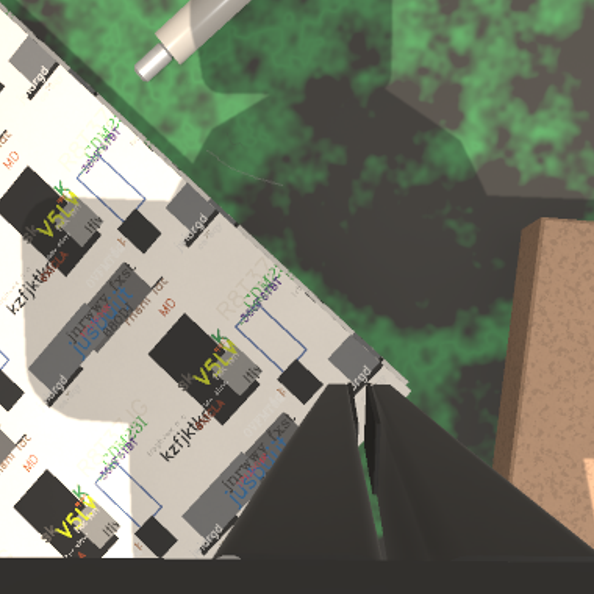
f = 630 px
1. From the camera, how far is the book at (x=64, y=304)? I need it in millimeters.
171
2. How far away does the plug at (x=213, y=7) sit from the point where this was shot? I need it in millimeters.
181
3. Does pixel (x=161, y=30) sit beyond the 90 millimetres mark from the camera? Return a boolean.
true
